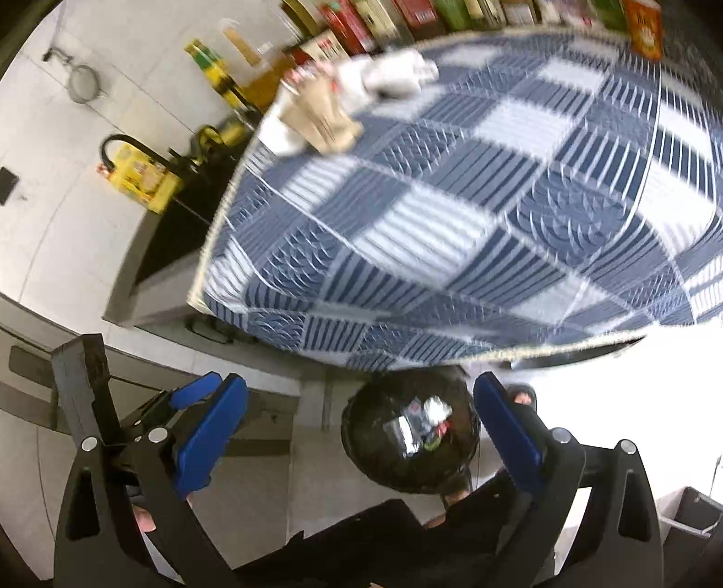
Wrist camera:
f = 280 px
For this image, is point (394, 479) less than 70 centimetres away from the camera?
Yep.
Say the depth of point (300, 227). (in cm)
Its depth is about 25.3 centimetres.
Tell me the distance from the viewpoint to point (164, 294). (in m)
It's 0.385 metres away.
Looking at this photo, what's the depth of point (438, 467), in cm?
Somewhere near 44.6 centimetres.
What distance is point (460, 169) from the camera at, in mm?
194 millimetres or so.
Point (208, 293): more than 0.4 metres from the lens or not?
Nope.
